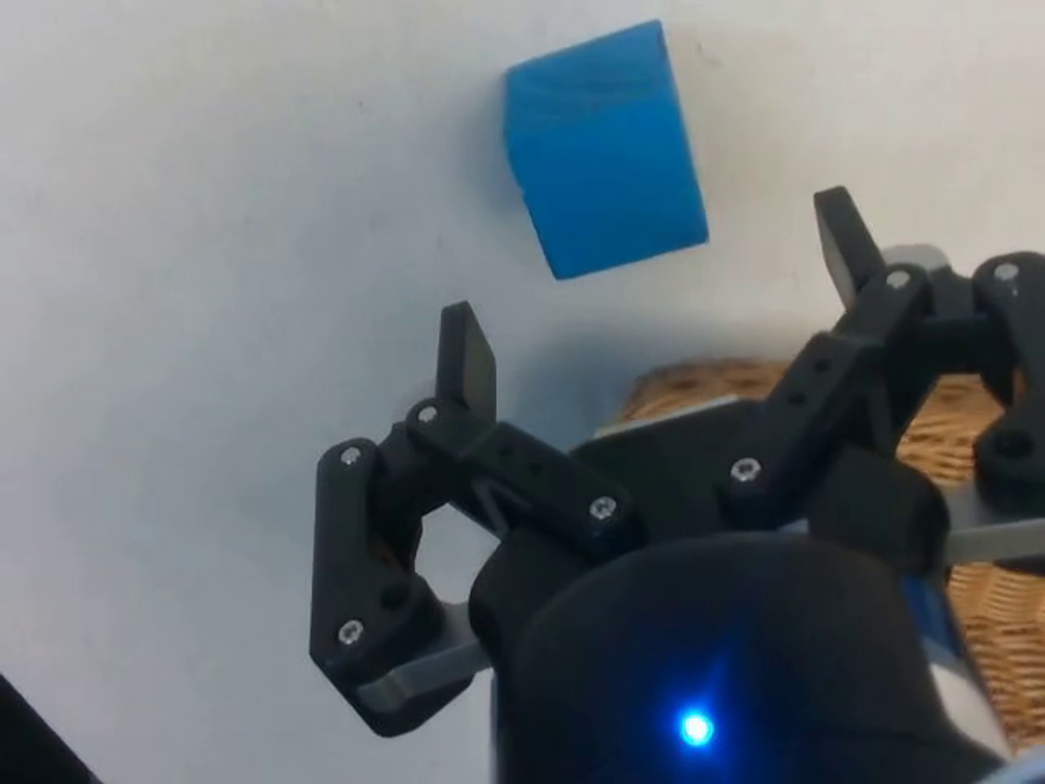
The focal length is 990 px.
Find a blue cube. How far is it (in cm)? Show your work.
Location: (600, 155)
Endpoints: (574, 48), (629, 262)
Apparent span = sqrt((629 - 574)^2 + (262 - 48)^2) = 221 px
True span ≈ 6.5 cm
Depth = focal length * true span / apparent span = 990 * 6.5 / 221 = 29.1 cm
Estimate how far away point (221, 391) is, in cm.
39.6
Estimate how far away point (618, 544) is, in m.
0.137
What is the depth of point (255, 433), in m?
0.411
